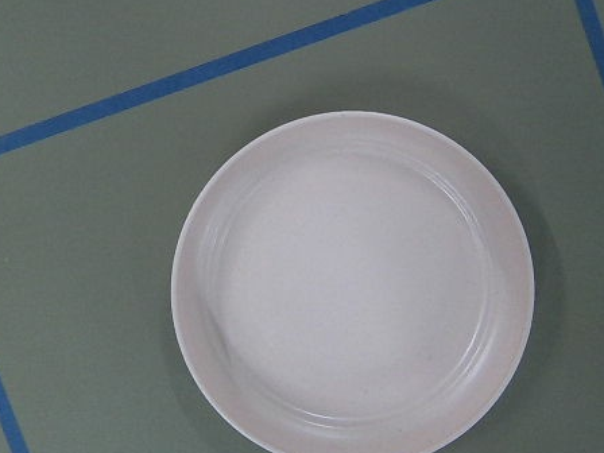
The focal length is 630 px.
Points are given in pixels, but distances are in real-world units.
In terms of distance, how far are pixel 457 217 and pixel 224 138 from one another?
0.144 meters

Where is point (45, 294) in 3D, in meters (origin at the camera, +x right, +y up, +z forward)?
(-0.154, -0.041, 0.377)

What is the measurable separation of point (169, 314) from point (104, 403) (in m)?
0.068

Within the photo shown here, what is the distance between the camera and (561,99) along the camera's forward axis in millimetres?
363

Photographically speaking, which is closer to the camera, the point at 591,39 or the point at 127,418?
the point at 591,39

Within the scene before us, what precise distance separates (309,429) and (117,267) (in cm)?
14.8

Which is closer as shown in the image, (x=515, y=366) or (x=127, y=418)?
(x=515, y=366)

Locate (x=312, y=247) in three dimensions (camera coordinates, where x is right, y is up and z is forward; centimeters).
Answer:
(0.6, -1.2, 36.8)

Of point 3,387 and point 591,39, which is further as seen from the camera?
point 3,387

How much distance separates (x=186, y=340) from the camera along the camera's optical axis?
35.5cm

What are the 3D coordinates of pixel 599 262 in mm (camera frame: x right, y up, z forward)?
(176, -21, 371)

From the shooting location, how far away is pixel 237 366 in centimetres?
37.2

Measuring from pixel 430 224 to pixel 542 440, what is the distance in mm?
149

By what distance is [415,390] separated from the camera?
0.374 meters

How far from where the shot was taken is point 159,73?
1.194 feet

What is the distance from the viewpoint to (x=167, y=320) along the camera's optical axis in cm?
37.8

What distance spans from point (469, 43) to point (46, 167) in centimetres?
25.9

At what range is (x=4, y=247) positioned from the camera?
375 mm

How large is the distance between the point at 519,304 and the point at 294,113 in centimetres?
16.8

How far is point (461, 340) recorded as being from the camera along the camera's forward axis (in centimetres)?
36.9

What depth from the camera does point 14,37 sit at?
36.3 centimetres
